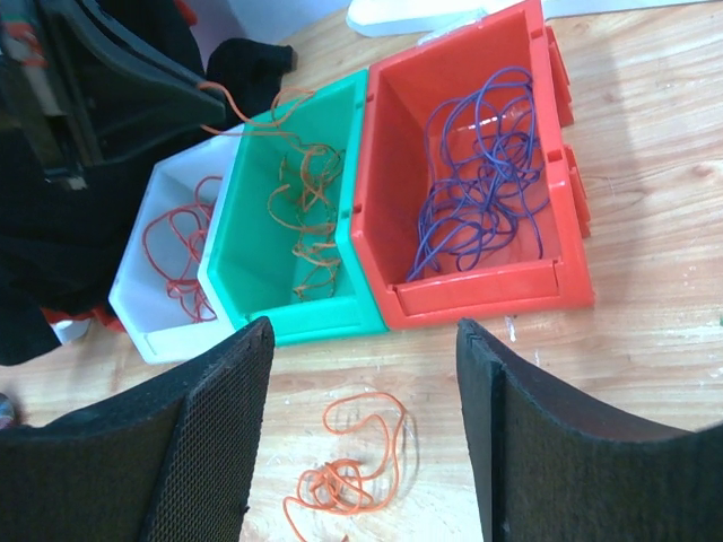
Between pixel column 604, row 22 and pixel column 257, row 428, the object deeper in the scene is pixel column 604, row 22.
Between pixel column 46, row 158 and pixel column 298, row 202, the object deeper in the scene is pixel column 298, row 202.
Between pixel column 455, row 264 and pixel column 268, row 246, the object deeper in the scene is pixel column 268, row 246.
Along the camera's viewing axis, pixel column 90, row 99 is 25.5 cm out.
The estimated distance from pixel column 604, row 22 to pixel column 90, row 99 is 34.1 cm.
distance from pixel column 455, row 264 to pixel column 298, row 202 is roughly 16.8 cm
